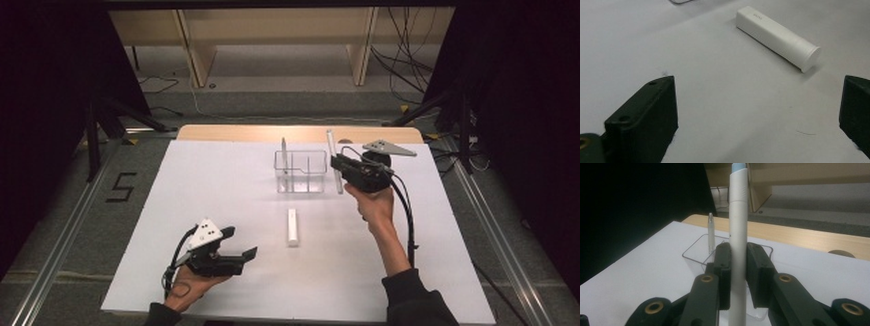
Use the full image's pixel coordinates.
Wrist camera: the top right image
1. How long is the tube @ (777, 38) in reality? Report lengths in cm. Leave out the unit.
9.2
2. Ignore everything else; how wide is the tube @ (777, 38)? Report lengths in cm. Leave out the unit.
2.3
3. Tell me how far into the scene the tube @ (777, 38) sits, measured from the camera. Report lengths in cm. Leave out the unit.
20.8
